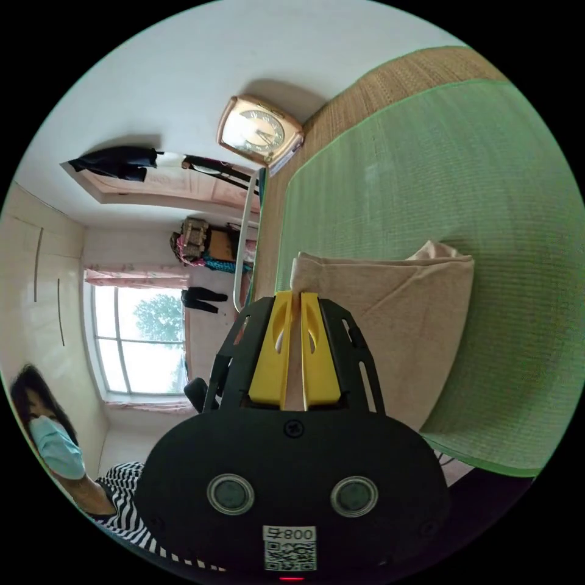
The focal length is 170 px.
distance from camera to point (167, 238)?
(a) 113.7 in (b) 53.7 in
a
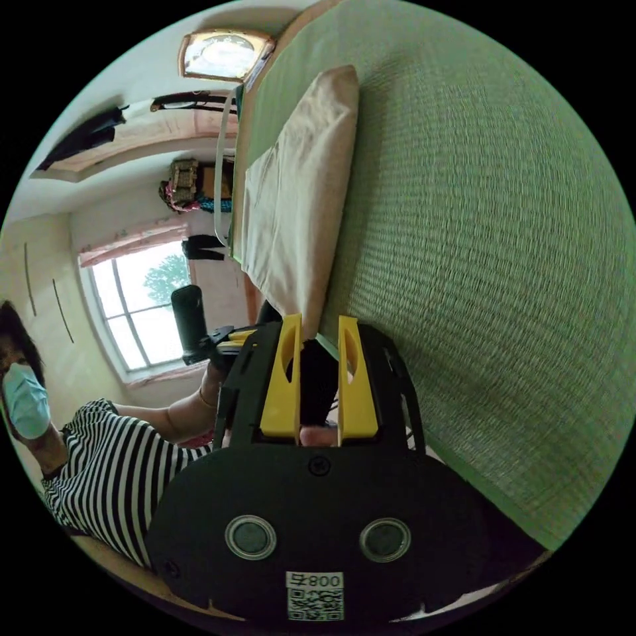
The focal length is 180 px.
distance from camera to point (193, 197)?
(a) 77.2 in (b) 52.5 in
a
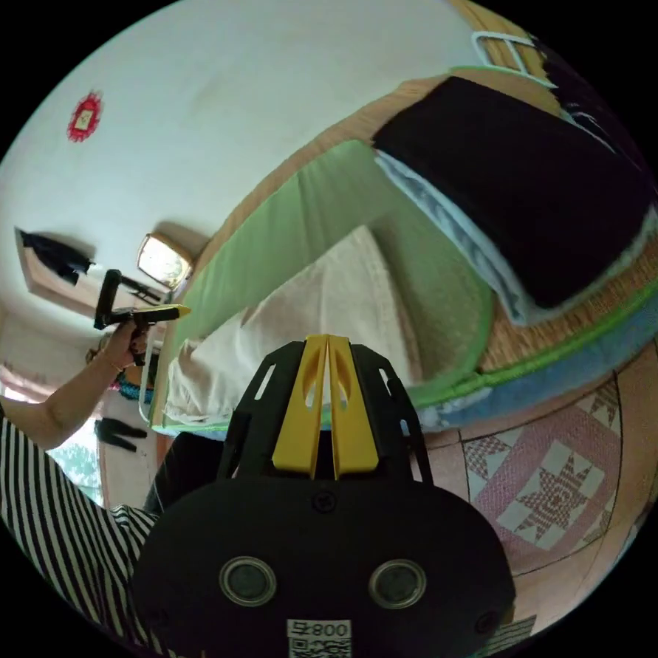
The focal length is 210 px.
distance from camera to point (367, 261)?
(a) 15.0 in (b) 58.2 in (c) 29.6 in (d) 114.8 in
a
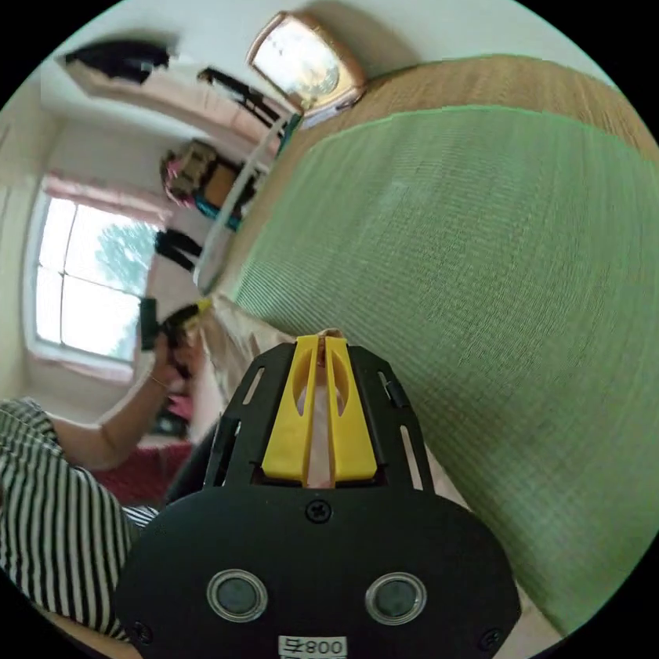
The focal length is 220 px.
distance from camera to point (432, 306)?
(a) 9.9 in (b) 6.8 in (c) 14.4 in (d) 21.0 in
a
